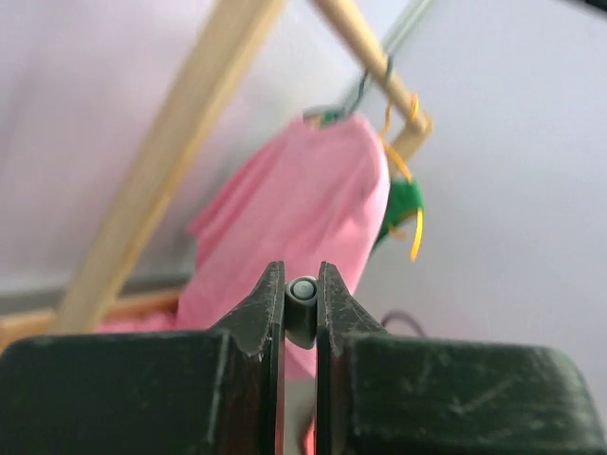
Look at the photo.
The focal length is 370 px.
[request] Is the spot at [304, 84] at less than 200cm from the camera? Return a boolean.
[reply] True
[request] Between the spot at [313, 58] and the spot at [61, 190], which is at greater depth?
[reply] The spot at [313, 58].
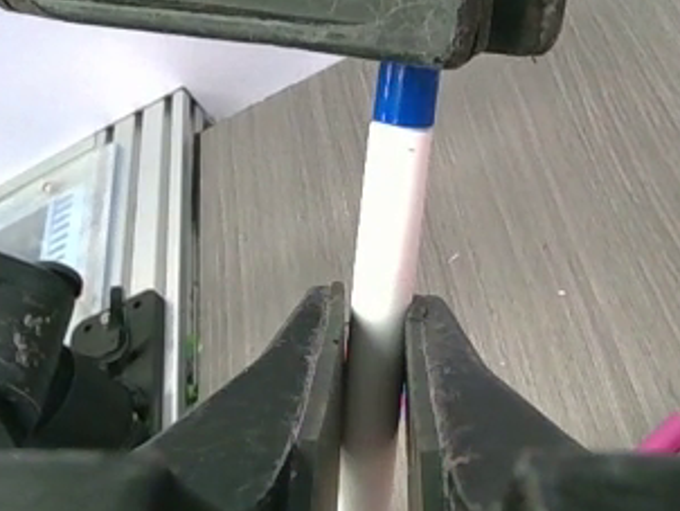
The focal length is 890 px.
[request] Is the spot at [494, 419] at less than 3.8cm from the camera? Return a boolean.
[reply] False
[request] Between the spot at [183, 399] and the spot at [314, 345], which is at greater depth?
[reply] The spot at [183, 399].
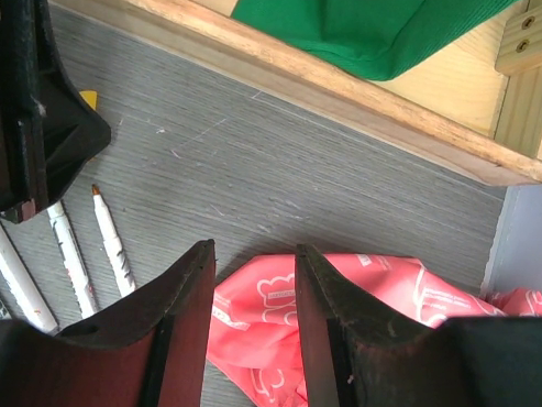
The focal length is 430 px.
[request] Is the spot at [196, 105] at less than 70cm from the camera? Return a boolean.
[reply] True
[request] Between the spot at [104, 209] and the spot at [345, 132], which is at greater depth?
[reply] The spot at [345, 132].
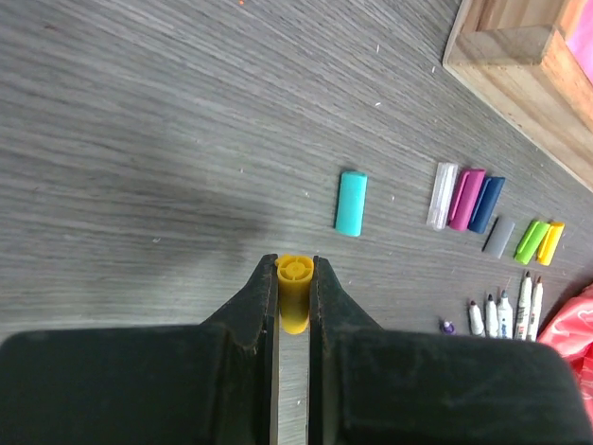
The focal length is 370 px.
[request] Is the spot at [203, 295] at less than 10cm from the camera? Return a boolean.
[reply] False
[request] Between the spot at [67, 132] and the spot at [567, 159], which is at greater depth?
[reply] The spot at [567, 159].
